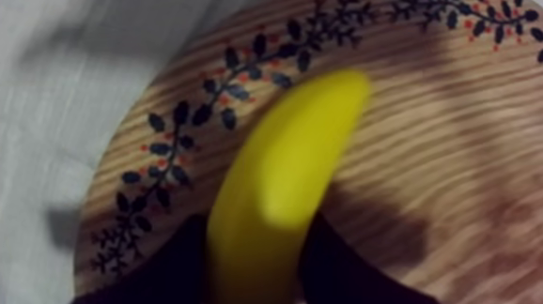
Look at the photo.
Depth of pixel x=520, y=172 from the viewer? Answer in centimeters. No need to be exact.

Roughly 14 centimeters

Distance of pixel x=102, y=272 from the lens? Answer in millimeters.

Roughly 131 millimeters

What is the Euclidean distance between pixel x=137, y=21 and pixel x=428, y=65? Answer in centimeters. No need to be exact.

Roughly 11 centimeters

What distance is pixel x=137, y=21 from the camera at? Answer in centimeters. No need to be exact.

Roughly 13 centimeters

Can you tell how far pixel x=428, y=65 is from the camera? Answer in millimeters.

Roughly 128 millimeters

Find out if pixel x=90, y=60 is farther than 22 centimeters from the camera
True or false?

False

